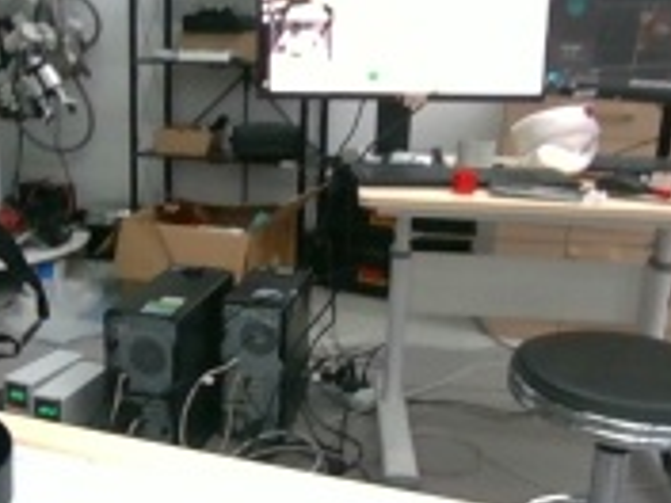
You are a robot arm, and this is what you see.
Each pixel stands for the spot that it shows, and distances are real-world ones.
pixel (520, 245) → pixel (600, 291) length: 0.3 m.
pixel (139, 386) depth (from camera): 1.7 m.
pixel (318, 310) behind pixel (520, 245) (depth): 0.5 m.
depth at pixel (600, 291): 2.0 m.
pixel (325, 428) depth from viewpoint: 2.0 m.
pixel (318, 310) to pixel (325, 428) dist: 0.8 m.
